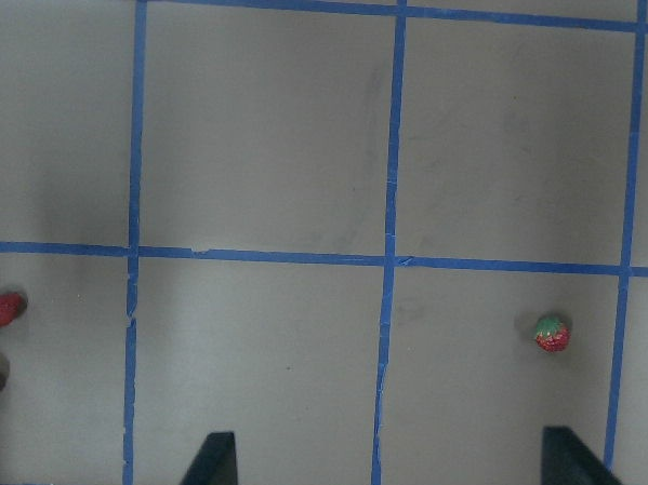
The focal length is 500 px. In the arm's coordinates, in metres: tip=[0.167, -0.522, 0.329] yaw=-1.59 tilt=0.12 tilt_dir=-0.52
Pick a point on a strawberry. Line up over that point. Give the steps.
Strawberry: pixel (552, 329)
Spot straight below the gripper: (345, 321)
Offset right in the picture ≈ 0.192 m
Offset up in the picture ≈ -0.010 m
Picture right, in the arm's axes = (cos(yaw), sin(yaw)) = (cos(-1.59), sin(-1.59)) = (-0.019, -1.000)
Picture up, in the arm's axes = (-sin(yaw), cos(yaw)) = (1.000, -0.019)
Move = offset right × picture right + offset up × picture up = 0.192 × (-0.019, -1.000) + (-0.010) × (1.000, -0.019) = (-0.014, -0.192) m
Goal = tip + move = (0.167, -0.522) + (-0.014, -0.192) = (0.153, -0.714) m
Distance to move = √((-0.014)² + (-0.192)²) = 0.193 m
Lined up to begin with (within 0.02 m)? 0.193 ≥ 0.02, so no
